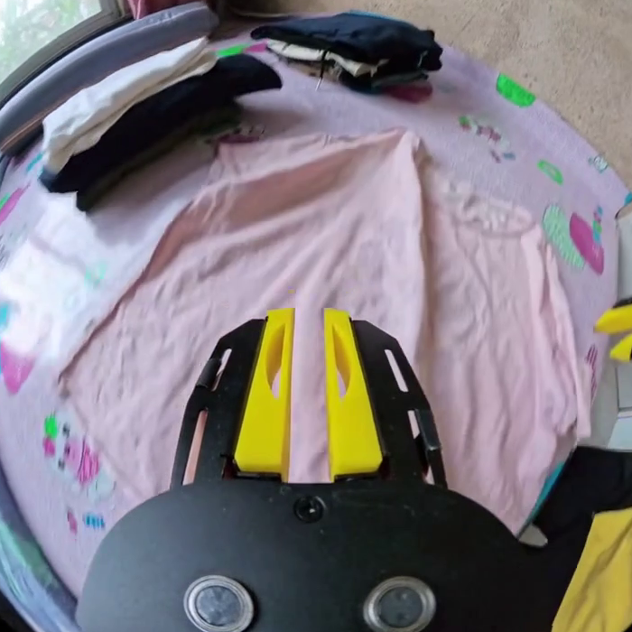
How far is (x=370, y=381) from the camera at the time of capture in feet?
0.28

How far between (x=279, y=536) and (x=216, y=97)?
453 mm

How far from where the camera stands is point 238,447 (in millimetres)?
64

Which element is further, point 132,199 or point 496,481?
point 132,199

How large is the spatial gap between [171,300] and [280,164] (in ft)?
0.66

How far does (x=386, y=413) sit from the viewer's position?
7.4cm

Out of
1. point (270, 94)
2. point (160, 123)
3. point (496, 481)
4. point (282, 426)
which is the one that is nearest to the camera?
point (282, 426)

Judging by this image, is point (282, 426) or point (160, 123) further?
point (160, 123)

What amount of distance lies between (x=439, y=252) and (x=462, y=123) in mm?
380

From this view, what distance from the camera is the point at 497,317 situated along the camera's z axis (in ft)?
0.74

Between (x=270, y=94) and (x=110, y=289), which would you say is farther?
(x=270, y=94)

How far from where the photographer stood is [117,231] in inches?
10.09

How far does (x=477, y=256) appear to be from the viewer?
0.25m

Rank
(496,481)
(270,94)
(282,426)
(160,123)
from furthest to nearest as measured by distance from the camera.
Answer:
(270,94), (160,123), (496,481), (282,426)

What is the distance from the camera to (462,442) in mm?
187

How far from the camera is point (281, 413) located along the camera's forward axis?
73 mm

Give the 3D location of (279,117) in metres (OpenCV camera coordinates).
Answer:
(-0.062, -0.321, 0.333)

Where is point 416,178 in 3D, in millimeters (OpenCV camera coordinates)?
(130, -178, 282)

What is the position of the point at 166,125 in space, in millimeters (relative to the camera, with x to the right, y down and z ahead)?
(-213, -267, 258)

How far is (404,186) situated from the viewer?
0.28 m

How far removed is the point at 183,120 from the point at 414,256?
371 millimetres

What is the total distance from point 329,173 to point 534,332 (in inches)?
12.00

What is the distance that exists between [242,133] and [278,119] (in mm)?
65
